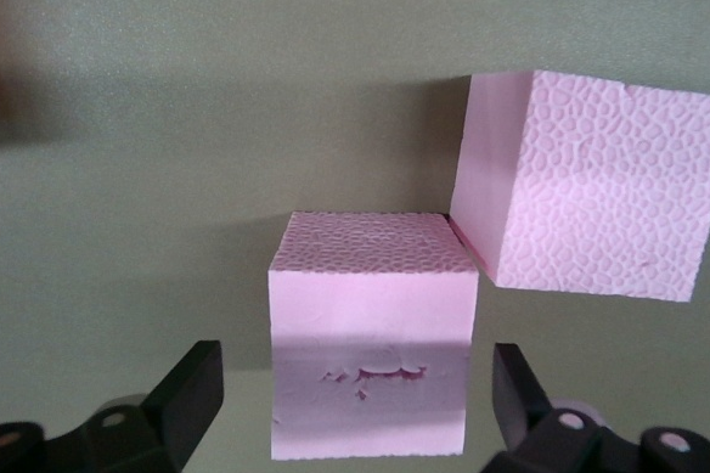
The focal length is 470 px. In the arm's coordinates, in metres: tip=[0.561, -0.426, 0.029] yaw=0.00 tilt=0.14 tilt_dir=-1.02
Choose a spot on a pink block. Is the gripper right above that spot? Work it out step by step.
Pink block: at (590, 178)
Going straight down, the gripper lands at: (357, 370)
Error right in the image ≈ 0.065 m
Error up in the image ≈ 0.072 m
Image right, in the arm's axes = (cos(yaw), sin(yaw)) = (cos(0.00), sin(0.00)) = (1.000, 0.000)
Image up, in the arm's axes = (-sin(yaw), cos(yaw)) = (0.000, 1.000)
Move = error right × image right + error up × image up = 0.065 × (1.000, 0.000) + 0.072 × (0.000, 1.000) = (0.065, 0.072) m
Target = tip + move = (0.561, -0.426) + (0.065, 0.072) = (0.626, -0.354) m
Distance to move = √(0.065² + 0.072²) = 0.097 m
Lined up (within 0.02 m)? 0.097 ≥ 0.02, so no
